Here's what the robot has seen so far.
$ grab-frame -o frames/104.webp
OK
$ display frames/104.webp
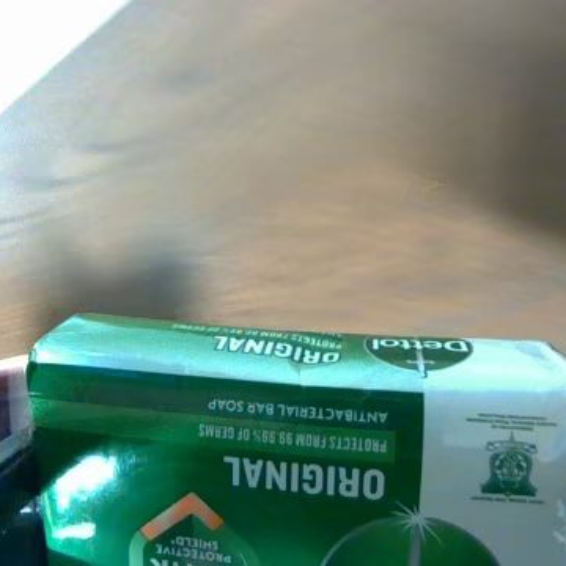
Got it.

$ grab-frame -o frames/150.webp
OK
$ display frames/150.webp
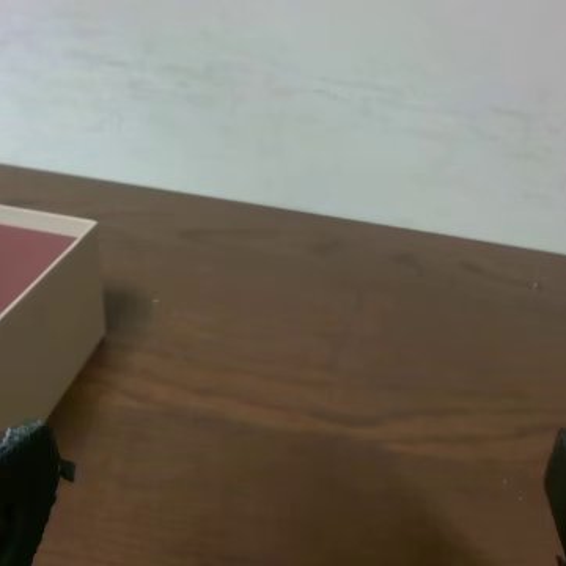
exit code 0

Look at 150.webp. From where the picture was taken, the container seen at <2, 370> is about 25 cm away.
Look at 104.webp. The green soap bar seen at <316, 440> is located 3 cm from the end effector's fingertips.
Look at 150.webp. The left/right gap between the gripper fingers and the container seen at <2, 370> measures 15 cm left.
